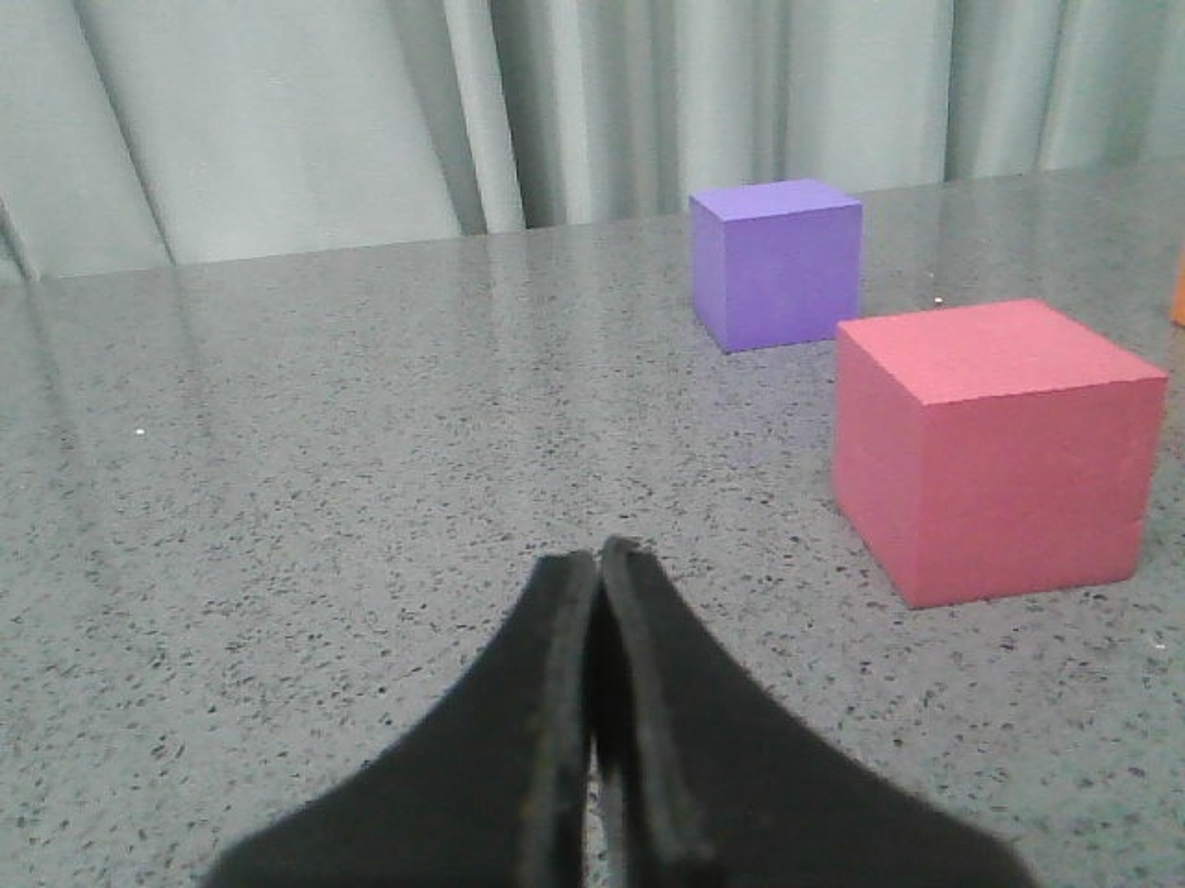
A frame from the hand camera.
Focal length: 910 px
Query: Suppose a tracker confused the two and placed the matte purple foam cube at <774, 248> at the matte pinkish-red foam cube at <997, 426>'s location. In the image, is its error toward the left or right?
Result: right
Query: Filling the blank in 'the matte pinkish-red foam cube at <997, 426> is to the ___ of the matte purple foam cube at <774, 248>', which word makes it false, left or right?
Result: left
